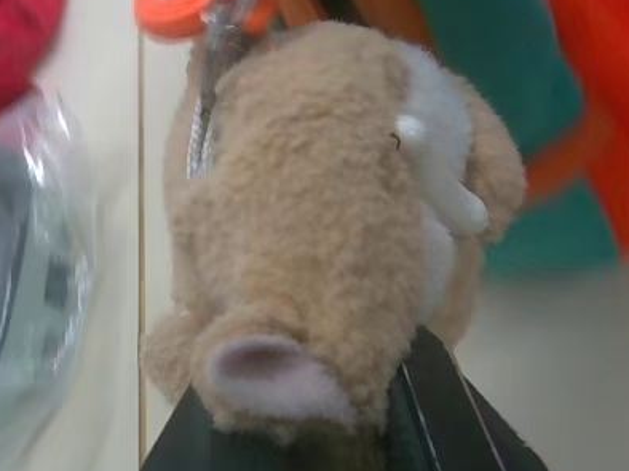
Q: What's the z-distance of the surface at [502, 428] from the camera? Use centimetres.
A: 6.6 cm
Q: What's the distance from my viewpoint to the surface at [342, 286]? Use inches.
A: 2.8 in
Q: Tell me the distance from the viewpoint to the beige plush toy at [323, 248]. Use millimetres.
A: 75 mm
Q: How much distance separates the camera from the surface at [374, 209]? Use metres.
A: 0.079 m
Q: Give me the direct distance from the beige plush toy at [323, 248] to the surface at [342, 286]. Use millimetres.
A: 6 mm
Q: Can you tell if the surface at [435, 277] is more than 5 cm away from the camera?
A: yes
